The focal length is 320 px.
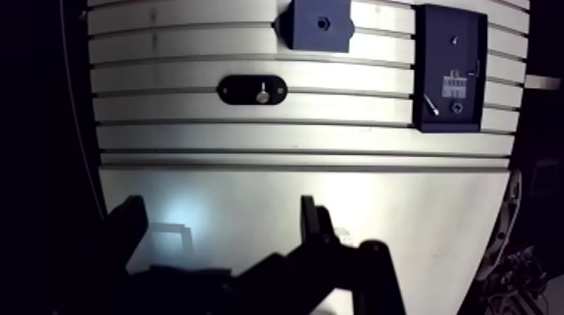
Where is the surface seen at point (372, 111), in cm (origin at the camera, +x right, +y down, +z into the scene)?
(15.1, -8.9, 49.9)

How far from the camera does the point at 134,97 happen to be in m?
0.478

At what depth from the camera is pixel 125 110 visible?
48.4 centimetres

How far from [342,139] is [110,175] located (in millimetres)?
404

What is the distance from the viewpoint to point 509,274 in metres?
1.741

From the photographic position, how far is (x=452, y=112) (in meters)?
0.491

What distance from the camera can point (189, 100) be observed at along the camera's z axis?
1.586 feet

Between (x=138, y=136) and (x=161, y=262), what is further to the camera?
(x=161, y=262)

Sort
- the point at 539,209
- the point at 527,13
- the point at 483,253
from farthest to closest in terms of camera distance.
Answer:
the point at 539,209
the point at 483,253
the point at 527,13

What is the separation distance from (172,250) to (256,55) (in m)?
0.384

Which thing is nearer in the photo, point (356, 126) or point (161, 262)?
point (356, 126)

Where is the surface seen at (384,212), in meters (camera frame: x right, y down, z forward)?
(0.192, 0.084, 0.557)

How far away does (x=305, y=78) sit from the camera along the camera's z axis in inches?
18.80

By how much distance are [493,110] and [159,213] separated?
25.44 inches

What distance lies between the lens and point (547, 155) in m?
1.625

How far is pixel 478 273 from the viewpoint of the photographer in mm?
641

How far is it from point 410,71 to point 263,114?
0.816 feet

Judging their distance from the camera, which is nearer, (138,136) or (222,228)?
(138,136)

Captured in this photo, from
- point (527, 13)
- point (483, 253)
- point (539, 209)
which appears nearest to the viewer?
point (527, 13)

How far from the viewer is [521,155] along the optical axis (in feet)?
5.285

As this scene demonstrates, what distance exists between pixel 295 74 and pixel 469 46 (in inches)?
12.17

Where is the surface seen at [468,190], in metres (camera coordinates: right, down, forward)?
(0.370, 0.048, 0.547)

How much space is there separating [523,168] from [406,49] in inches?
72.24
